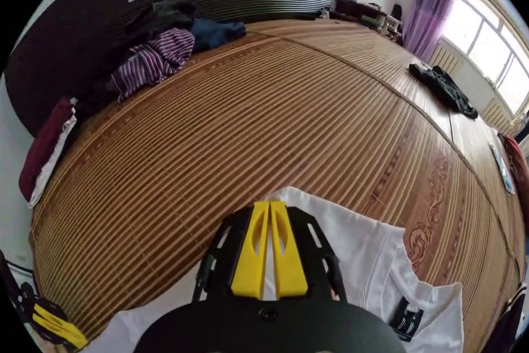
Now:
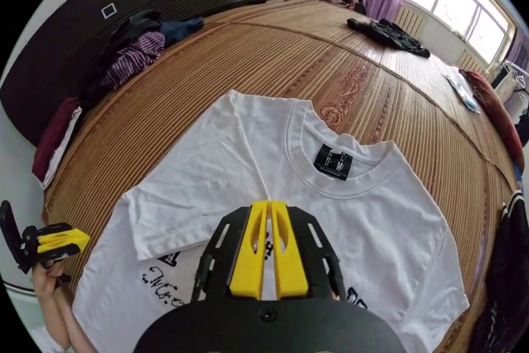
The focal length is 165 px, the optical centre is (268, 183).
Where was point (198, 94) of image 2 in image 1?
[236, 166]
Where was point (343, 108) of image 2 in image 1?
[428, 232]
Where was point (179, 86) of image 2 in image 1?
[205, 134]
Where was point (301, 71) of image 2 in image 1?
[388, 154]
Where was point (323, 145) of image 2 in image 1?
[403, 299]
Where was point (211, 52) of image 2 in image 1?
[257, 80]
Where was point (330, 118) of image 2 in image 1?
[416, 250]
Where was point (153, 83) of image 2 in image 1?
[166, 112]
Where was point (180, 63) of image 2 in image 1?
[210, 86]
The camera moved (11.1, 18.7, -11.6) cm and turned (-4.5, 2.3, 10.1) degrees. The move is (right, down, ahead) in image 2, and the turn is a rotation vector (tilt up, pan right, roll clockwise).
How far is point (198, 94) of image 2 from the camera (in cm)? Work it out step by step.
Match in image 1: (236, 166)
Lens distortion: too large to triangulate
Depth by eye ≈ 35.8 cm
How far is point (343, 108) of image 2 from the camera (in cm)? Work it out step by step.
Match in image 1: (428, 232)
Lens distortion: too large to triangulate
Depth by eye ≈ 32.8 cm
